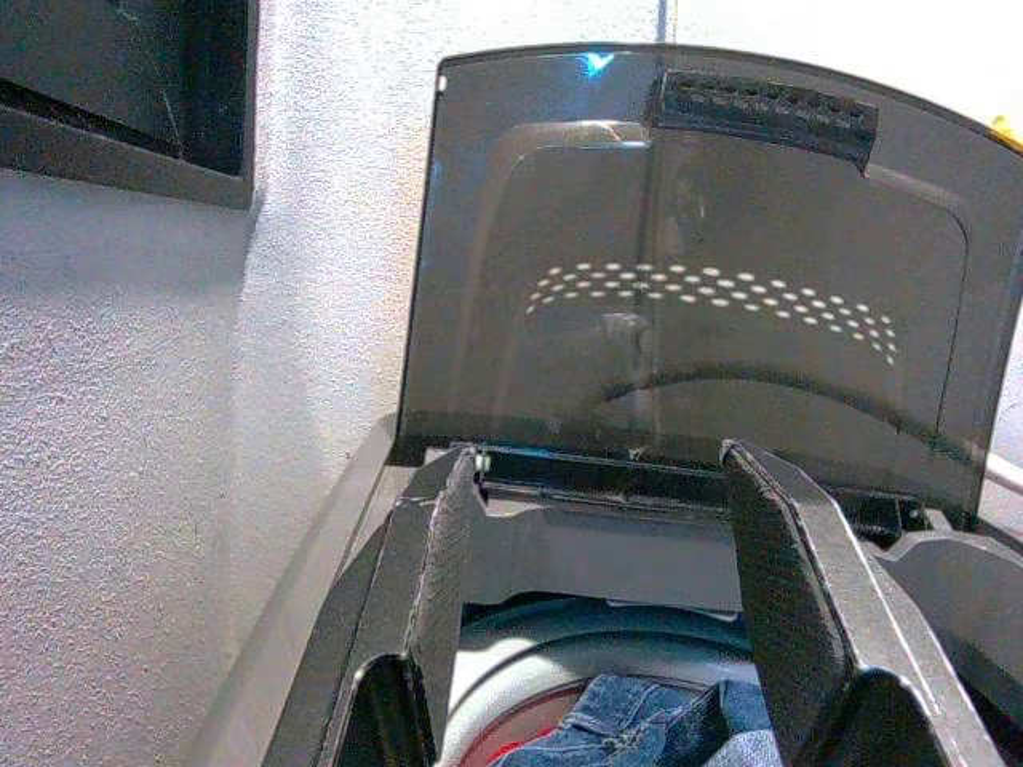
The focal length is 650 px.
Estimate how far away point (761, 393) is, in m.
0.469
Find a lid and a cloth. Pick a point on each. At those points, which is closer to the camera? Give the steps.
Lid: pixel (688, 248), depth ≈ 44.0 cm
Cloth: pixel (651, 727), depth ≈ 36.8 cm
Depths: 36.8 < 44.0
Closer: cloth
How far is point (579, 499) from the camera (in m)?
0.437
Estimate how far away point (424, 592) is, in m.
0.077
